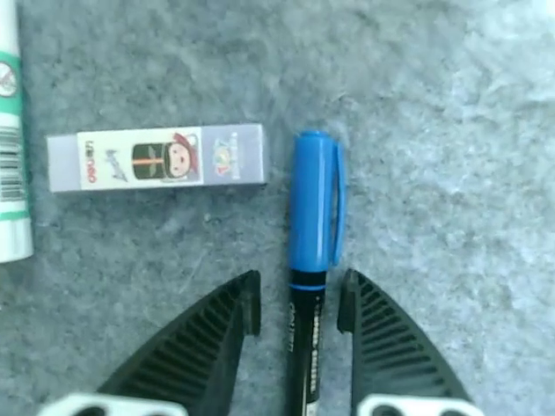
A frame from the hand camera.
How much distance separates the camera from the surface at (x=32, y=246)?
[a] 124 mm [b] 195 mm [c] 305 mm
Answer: a
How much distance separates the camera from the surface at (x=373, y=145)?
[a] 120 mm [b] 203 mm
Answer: a
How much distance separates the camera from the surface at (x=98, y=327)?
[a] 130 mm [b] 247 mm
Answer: a
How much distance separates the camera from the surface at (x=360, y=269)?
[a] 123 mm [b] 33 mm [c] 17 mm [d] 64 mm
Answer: a
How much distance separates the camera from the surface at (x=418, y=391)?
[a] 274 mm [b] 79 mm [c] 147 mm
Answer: b
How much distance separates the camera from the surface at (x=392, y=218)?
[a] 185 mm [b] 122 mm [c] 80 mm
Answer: b
